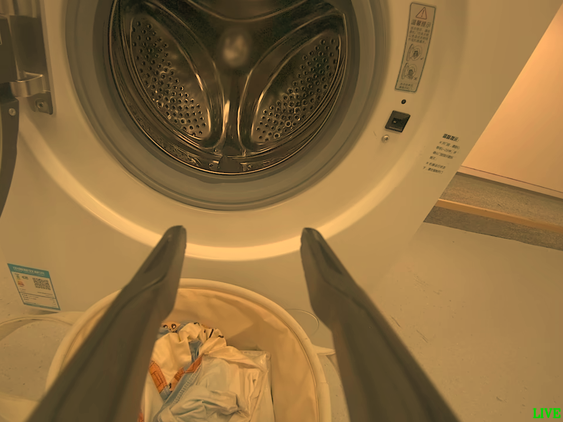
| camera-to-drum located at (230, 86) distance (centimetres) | 65 |
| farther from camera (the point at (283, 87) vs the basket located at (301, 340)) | point at (283, 87) |
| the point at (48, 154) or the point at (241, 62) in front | point at (48, 154) |
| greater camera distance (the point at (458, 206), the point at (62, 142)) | point at (458, 206) |
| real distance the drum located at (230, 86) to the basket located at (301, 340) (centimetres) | 53 |
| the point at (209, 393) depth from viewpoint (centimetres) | 34 |
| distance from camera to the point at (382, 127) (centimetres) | 35 |
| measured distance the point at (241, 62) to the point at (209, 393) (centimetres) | 60 |
